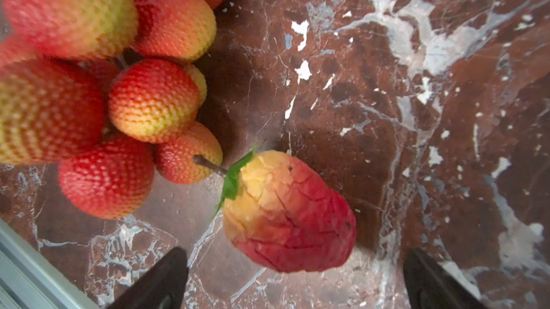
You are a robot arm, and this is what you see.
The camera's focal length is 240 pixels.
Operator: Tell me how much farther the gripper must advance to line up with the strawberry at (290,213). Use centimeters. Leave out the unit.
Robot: 1.1
